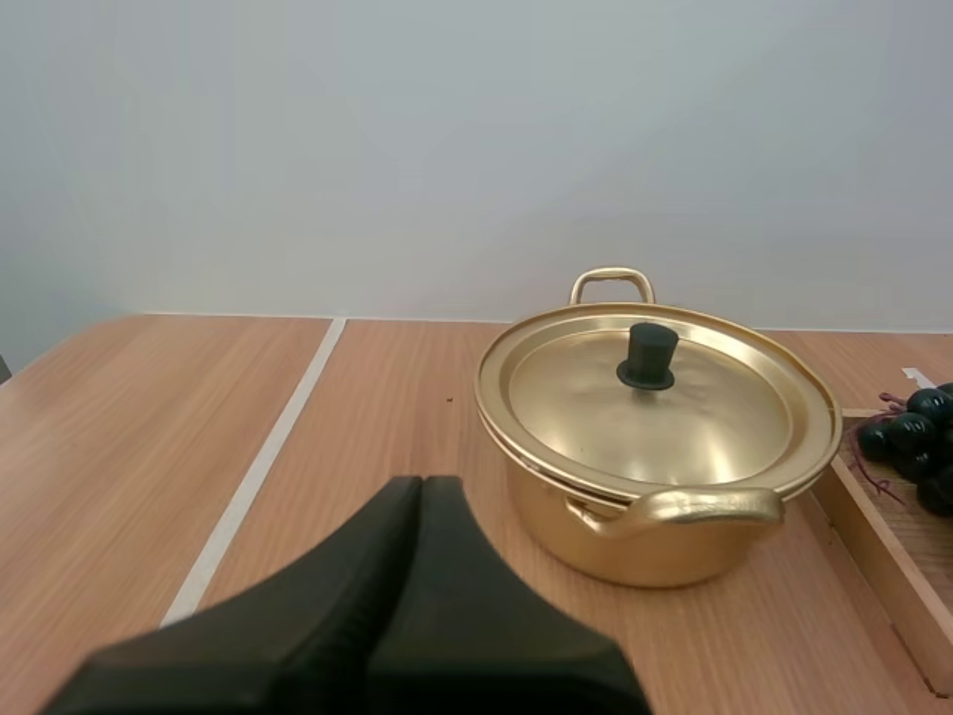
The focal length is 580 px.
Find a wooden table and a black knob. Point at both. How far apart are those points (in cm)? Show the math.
Wooden table: at (134, 434), depth ~ 36.0 cm
Black knob: at (649, 353), depth ~ 26.5 cm
Gap across the image ~ 30.0 cm
Depth gap = 36.0 - 26.5 = 9.5 cm
Total distance = sqrt(gap across the image**2 + depth gap**2) = sqrt(30.0**2 + 9.5**2) = 31.5 cm
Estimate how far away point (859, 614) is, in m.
0.26
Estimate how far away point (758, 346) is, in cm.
31.4
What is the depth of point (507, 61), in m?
0.40
